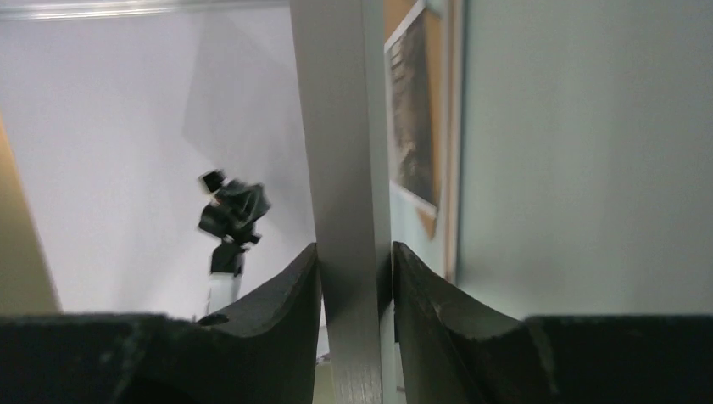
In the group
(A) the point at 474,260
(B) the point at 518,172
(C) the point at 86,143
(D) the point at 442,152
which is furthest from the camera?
(C) the point at 86,143

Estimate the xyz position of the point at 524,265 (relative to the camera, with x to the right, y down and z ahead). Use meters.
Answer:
(0.142, 0.053, 0.305)

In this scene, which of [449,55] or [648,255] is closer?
[648,255]

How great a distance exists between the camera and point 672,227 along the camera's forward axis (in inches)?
6.72

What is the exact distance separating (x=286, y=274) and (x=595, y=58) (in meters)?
0.214

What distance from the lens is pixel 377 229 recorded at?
11.1cm

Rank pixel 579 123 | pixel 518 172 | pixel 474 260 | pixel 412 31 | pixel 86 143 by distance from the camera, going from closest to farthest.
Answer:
pixel 579 123 < pixel 518 172 < pixel 474 260 < pixel 412 31 < pixel 86 143

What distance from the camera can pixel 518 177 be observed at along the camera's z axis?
0.302 m

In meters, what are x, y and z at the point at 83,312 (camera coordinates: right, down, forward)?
(-0.780, 0.316, 1.033)

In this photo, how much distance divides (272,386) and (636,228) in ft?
0.686

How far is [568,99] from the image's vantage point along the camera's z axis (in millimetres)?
233

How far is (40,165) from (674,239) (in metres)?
1.234

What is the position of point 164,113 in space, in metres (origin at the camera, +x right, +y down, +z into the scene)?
(-0.497, -0.229, 0.941)

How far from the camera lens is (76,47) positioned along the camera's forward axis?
88.3 centimetres

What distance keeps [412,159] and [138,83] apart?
743 mm

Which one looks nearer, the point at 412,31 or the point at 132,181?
the point at 412,31

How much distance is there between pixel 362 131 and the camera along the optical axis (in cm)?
10.0

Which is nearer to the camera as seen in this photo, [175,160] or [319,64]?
[319,64]

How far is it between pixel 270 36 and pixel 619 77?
0.896m

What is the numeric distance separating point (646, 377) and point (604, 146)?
8.52 inches

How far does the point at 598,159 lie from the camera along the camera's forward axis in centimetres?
21.3

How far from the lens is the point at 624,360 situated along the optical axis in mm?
32

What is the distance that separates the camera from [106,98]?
3.008 feet
